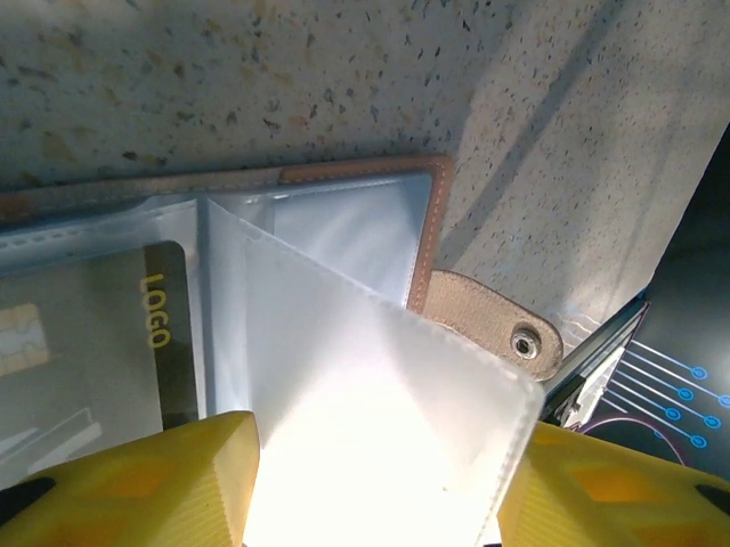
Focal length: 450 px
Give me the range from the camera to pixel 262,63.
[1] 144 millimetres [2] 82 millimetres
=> 2
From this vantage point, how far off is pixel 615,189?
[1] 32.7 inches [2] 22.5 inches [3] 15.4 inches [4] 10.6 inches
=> 4
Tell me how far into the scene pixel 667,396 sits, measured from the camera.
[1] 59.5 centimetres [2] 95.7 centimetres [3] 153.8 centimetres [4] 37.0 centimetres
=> 1
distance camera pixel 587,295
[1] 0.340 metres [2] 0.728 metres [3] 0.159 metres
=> 1
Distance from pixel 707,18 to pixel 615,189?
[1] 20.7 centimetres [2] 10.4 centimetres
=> 2
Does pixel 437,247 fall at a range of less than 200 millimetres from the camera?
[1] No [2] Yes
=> 2
